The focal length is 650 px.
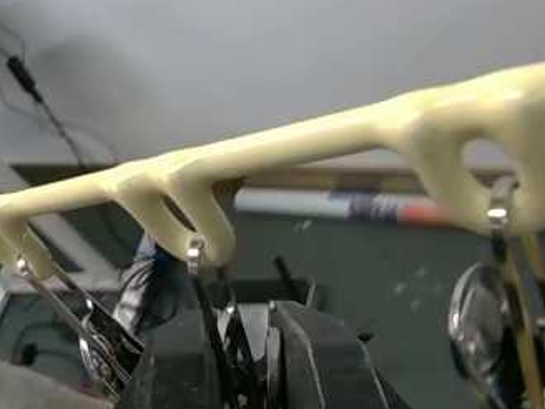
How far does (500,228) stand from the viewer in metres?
0.09

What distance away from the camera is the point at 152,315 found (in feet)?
4.08

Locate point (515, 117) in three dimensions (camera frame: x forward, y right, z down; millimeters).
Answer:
(74, 26, -9)

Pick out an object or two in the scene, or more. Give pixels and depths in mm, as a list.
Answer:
- metal clips [218, 344]: 85 mm

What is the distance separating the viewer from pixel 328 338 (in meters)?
0.08

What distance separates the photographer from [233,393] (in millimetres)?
89

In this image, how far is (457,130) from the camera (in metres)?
0.08

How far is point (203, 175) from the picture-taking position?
0.09 metres

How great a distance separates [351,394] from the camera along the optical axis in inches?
2.88

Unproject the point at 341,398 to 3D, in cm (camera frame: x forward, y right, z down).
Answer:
(7.2, 0.8, 2.2)

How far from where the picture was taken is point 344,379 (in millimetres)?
76
